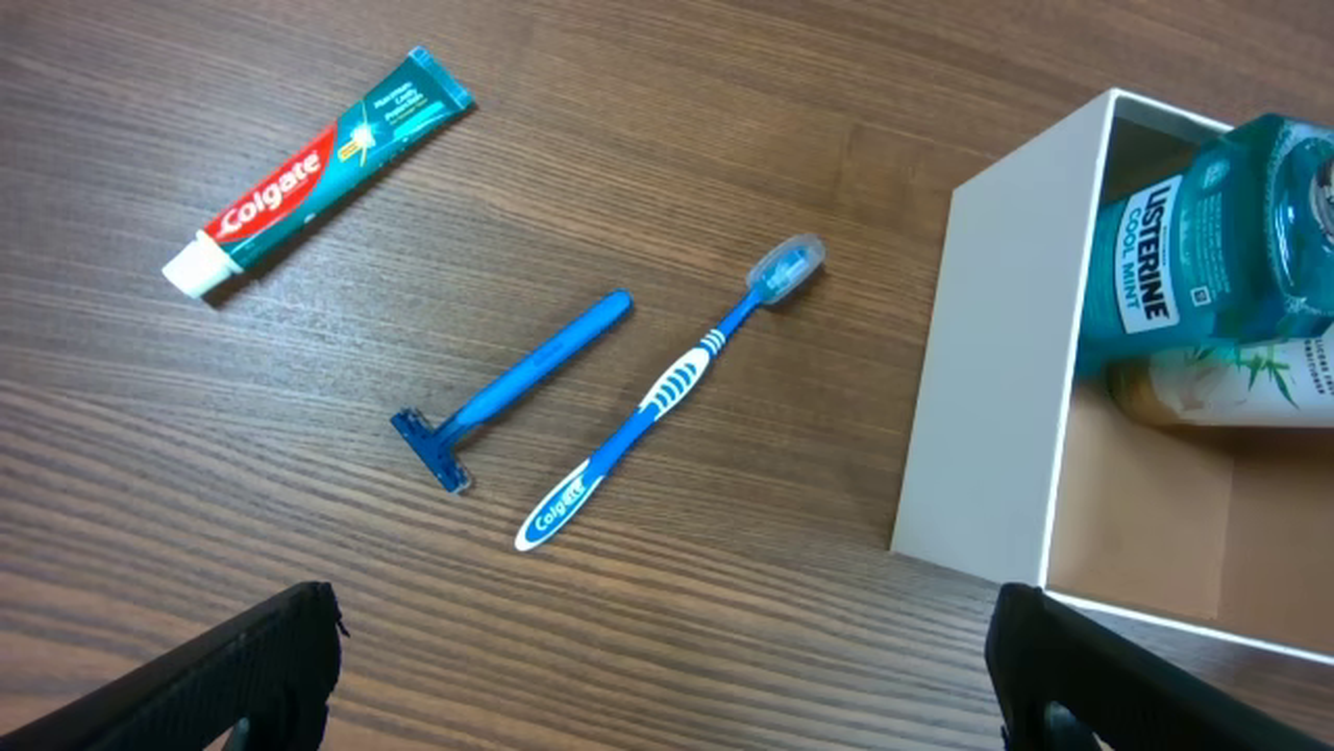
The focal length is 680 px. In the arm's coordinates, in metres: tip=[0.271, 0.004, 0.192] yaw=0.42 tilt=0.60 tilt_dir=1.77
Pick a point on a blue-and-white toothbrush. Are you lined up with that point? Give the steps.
Blue-and-white toothbrush: at (795, 259)
Where the gripper would land if lowered vertically: (593, 514)
Offset right in the image ≈ 0.087 m
Offset up in the image ≈ 0.113 m
Image right, in the arm's axes = (cos(yaw), sin(yaw)) = (cos(0.42), sin(0.42)) = (0.913, 0.408)
Image up, in the arm's axes = (-sin(yaw), cos(yaw)) = (-0.408, 0.913)
Move = offset right × image right + offset up × image up = 0.087 × (0.913, 0.408) + 0.113 × (-0.408, 0.913) = (0.033, 0.139) m
New position = tip + move = (0.271, 0.004) + (0.033, 0.139) = (0.304, 0.143) m
Length of the move = √(0.033² + 0.139²) = 0.143 m
Lined up (within 0.02 m)? 0.143 ≥ 0.02, so no
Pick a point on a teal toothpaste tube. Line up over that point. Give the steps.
Teal toothpaste tube: at (420, 97)
Where the gripper would land if lowered vertically: (593, 514)
Offset right in the image ≈ -0.080 m
Offset up in the image ≈ 0.180 m
Image right, in the arm's axes = (cos(yaw), sin(yaw)) = (cos(0.42), sin(0.42)) = (0.913, 0.408)
Image up, in the arm's axes = (-sin(yaw), cos(yaw)) = (-0.408, 0.913)
Move = offset right × image right + offset up × image up = -0.080 × (0.913, 0.408) + 0.180 × (-0.408, 0.913) = (-0.146, 0.132) m
New position = tip + move = (0.271, 0.004) + (-0.146, 0.132) = (0.125, 0.136) m
Length of the move = √((-0.146)² + 0.132²) = 0.197 m
Lined up to begin with (within 0.02 m)? 0.197 ≥ 0.02, so no
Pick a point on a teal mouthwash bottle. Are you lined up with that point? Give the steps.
Teal mouthwash bottle: at (1212, 261)
Where the gripper would land if lowered vertically: (593, 514)
Offset right in the image ≈ 0.184 m
Offset up in the image ≈ 0.085 m
Image right, in the arm's axes = (cos(yaw), sin(yaw)) = (cos(0.42), sin(0.42)) = (0.913, 0.408)
Image up, in the arm's axes = (-sin(yaw), cos(yaw)) = (-0.408, 0.913)
Move = offset right × image right + offset up × image up = 0.184 × (0.913, 0.408) + 0.085 × (-0.408, 0.913) = (0.133, 0.153) m
New position = tip + move = (0.271, 0.004) + (0.133, 0.153) = (0.404, 0.157) m
Length of the move = √(0.133² + 0.153²) = 0.203 m
Lined up (within 0.02 m)? 0.203 ≥ 0.02, so no
